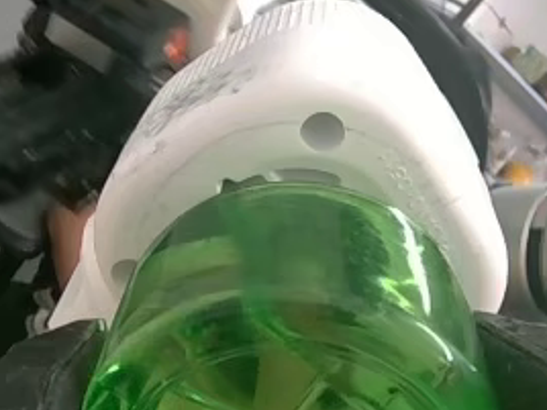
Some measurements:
The camera is separated from the point at (415, 70) by 12.0 cm.
The camera is separated from the point at (131, 33) by 19.7 cm.
The camera is separated from the point at (313, 154) by 10.7 cm.
The camera is separated from the point at (211, 176) by 10.9 cm.
The camera is separated from the point at (345, 25) by 12.1 cm.
The camera is separated from the point at (88, 372) by 8.5 cm.
The picture puts the point at (92, 227) at a depth of 11.9 cm.
A string stretched from the point at (345, 25) to the point at (211, 176) would measure 3.1 cm.
